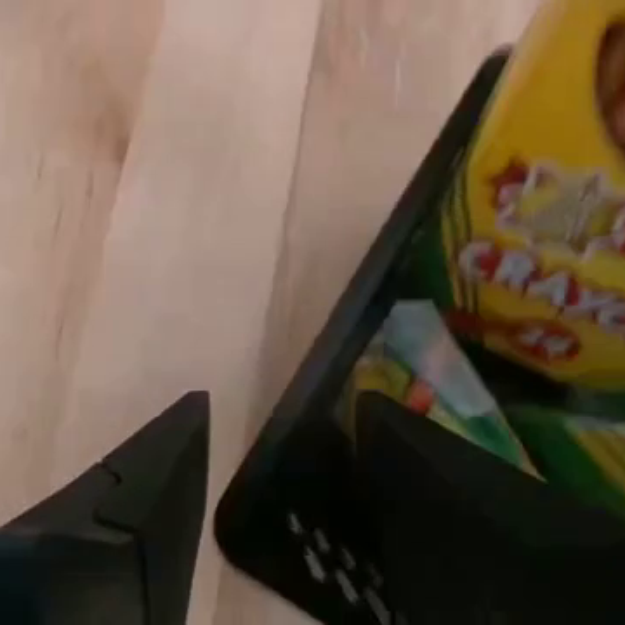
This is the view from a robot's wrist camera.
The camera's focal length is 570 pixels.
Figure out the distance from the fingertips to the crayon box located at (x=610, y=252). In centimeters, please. 5.8
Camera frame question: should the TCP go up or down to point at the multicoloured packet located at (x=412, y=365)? up
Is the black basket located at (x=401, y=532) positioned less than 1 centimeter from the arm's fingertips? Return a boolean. False
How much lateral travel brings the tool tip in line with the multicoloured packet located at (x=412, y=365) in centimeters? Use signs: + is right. +1.8
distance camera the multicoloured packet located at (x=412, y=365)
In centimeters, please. 9.5
